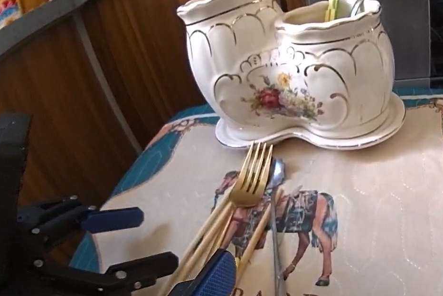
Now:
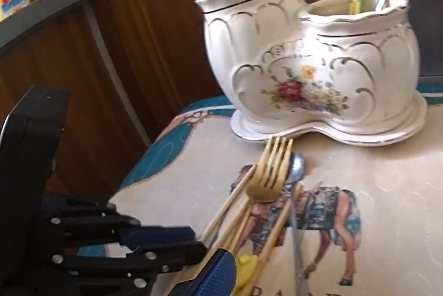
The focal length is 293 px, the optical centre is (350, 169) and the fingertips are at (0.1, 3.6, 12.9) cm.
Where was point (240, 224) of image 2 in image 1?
[222, 228]
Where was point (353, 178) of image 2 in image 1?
[331, 182]
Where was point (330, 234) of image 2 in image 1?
[308, 236]
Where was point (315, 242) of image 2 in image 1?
[294, 245]
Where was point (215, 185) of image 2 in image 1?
[201, 192]
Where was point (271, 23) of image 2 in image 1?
[248, 33]
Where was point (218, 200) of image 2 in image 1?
[204, 206]
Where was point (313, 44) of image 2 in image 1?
[287, 52]
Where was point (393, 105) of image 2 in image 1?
[368, 109]
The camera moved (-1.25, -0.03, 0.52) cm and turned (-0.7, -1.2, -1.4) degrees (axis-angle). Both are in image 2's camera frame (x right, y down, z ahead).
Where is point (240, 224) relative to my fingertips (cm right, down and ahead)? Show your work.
In image 1: (222, 228)
Lens distortion: too large to triangulate
Depth ≈ 20.5 cm
Right of the camera ≈ -8.2 cm
Down from the camera ≈ 4.1 cm
From the fingertips = (right, down, depth) − fingertips = (-8.2, 4.1, 20.5) − (0.1, 3.6, 12.9) = (-8.3, 0.5, 7.6) cm
Would the fingertips close on that exact spot? no
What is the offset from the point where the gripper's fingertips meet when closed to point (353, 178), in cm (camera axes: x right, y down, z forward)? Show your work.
In image 1: (331, 182)
Lens distortion: small
With the camera's turn undone = (331, 182) rotated by (0.7, 1.2, 1.4) degrees = (337, 178)
Parallax in x = 337 − 353 = -16 px
Pixels from centre = 337 − 350 = -13 px
Depth = (focal length × move right − pixels from centre × move ahead) / parallax = (293 × (-1.25) − (-13) × 0.52) / (-16) = (-366.25 − (-6.76)) / (-16) = -359.49 / (-16) = 22.5 cm
Right of the camera = (x − centre x) × depth / focal length = (353 − 350) × 22.5 / 293 = 0.2 cm
Down from the camera = (y − centre y) × depth / focal length = (178 − 169) × 22.5 / 293 = 0.7 cm
From the fingertips = (right, down, depth) − fingertips = (0.2, 0.7, 22.5) − (0.1, 3.6, 12.9) = (0.1, -2.9, 9.6) cm
Would the fingertips close on that exact spot? no
